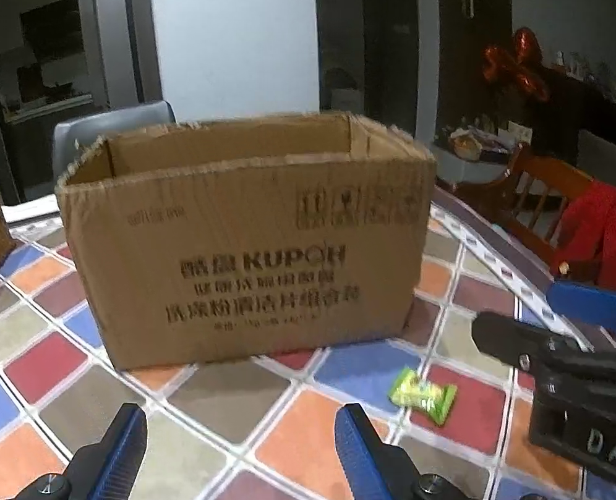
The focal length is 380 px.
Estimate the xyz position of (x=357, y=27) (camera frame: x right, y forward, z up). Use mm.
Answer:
(559, 3228, 2166)

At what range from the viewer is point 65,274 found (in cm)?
37.6

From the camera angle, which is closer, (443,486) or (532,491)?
(443,486)

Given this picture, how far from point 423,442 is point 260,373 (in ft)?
0.416

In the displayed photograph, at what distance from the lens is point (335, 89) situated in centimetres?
344.4

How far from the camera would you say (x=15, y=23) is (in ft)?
7.392

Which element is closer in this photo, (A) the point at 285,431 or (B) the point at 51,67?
(A) the point at 285,431

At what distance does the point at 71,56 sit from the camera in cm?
275.7

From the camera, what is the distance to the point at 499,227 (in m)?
0.787

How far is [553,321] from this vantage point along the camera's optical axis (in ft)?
1.093

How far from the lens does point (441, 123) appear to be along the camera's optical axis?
96.32 inches

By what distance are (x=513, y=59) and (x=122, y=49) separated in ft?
7.923

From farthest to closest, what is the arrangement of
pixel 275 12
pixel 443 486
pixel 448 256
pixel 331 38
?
1. pixel 331 38
2. pixel 275 12
3. pixel 448 256
4. pixel 443 486

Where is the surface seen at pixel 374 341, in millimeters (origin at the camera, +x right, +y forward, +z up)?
(55, 299, -72)

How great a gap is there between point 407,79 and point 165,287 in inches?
119.58

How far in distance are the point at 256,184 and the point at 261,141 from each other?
14.7 cm

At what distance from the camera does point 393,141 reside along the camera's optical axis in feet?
0.937
